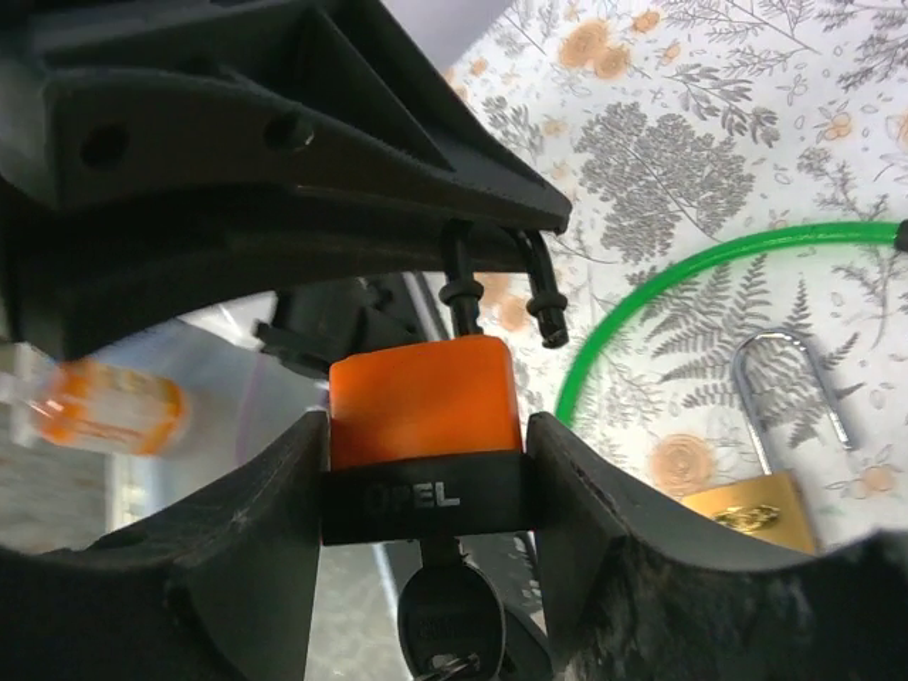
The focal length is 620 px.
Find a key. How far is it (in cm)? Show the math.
Position in the image: (451, 609)
Endpoints: (397, 620), (504, 620)
Size in pixels = 504 − 397 = 107 px
Actual size ≈ 2.1 cm
Depth = focal length × actual size / size in pixels = 620 × 2.1 / 107 = 12.2 cm
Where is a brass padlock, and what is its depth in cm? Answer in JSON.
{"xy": [756, 504], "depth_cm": 32.5}
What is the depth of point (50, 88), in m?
0.081
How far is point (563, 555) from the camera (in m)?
0.099
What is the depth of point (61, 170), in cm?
8.8
